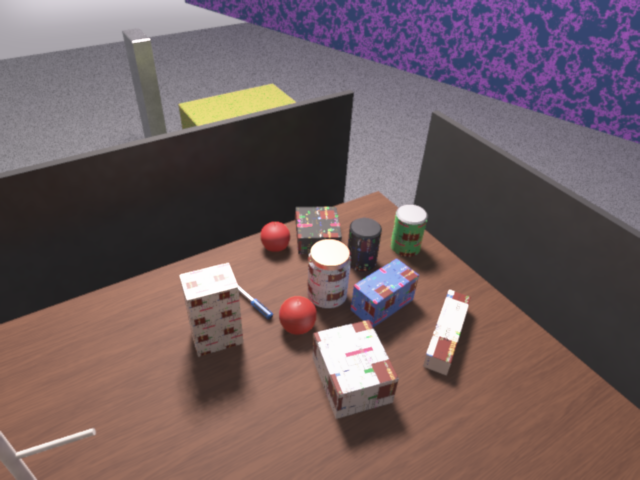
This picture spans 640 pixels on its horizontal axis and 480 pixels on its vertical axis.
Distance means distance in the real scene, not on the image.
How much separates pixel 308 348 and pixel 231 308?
0.185 meters

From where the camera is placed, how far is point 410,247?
1199 mm

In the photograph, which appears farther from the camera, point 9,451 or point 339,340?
point 339,340

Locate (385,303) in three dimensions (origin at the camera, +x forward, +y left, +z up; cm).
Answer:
(103.0, -13.5, -13.1)

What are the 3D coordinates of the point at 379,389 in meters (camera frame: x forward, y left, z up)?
(0.873, -0.104, -0.262)

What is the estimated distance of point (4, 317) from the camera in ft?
3.976

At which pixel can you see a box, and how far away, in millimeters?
(447, 333), 998 millimeters

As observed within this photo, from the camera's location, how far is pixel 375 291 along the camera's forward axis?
1026 millimetres

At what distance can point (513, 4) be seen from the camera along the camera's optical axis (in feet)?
12.021

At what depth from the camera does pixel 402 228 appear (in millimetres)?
1171

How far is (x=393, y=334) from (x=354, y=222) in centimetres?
26.9

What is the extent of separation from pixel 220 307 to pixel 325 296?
24.0cm

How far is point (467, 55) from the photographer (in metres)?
4.062

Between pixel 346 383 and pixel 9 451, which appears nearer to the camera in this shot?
pixel 9 451

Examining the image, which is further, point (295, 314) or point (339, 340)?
point (295, 314)

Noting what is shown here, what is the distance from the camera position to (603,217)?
104.6cm

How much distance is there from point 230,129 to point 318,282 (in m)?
0.477

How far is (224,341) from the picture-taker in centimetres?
98.1
